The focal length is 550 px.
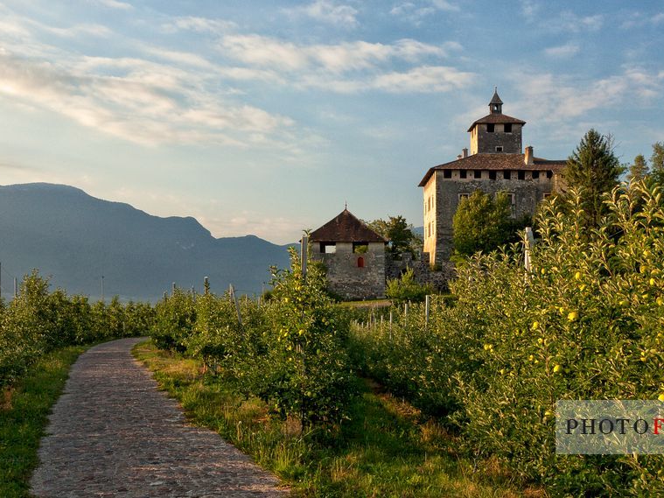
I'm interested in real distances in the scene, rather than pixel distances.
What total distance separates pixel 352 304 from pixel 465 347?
132ft

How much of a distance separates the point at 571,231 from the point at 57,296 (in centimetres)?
3390

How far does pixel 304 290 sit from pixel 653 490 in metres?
6.49

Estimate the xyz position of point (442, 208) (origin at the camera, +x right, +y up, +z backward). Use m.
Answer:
(11.78, 4.29, -57.94)

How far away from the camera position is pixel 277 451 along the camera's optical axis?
8535 millimetres

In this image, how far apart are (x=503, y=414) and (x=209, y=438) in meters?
5.61

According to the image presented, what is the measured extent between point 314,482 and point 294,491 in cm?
32

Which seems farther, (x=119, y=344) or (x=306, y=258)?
(x=119, y=344)

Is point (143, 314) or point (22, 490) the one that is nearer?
point (22, 490)

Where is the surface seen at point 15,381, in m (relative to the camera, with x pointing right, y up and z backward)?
(-8.45, -3.53, -14.86)

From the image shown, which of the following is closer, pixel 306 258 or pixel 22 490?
pixel 22 490

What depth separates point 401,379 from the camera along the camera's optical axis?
42.8ft

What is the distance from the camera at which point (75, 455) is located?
8.89 m

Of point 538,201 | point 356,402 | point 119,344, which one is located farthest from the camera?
point 538,201

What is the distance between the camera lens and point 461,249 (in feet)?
172

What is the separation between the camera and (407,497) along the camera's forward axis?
23.1 feet

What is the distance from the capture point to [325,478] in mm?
7607

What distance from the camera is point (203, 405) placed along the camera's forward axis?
12660mm

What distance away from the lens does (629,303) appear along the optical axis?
193 inches

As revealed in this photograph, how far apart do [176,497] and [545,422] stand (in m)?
4.55

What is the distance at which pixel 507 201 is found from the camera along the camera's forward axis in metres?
54.6

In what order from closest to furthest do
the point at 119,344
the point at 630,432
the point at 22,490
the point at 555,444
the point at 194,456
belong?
1. the point at 630,432
2. the point at 555,444
3. the point at 22,490
4. the point at 194,456
5. the point at 119,344

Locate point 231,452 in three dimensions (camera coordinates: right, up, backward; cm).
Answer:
(-166, -336, -911)
